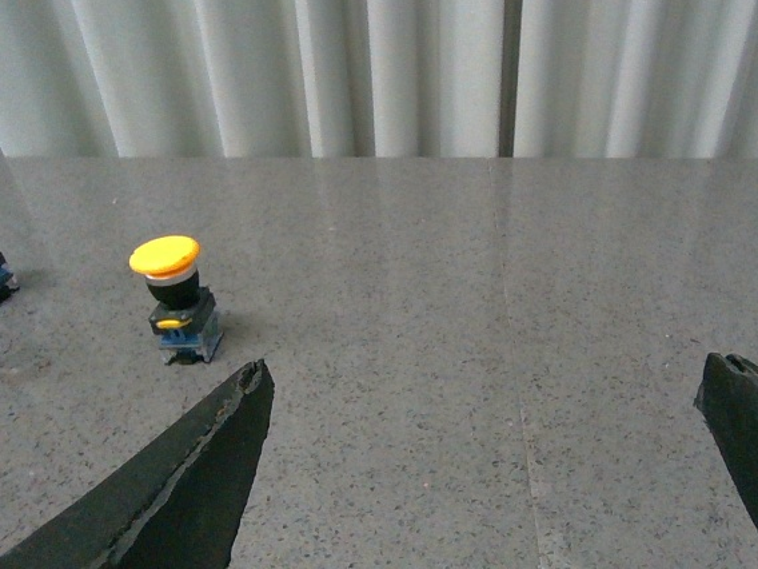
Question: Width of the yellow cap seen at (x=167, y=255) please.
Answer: Around 1.4 in across.

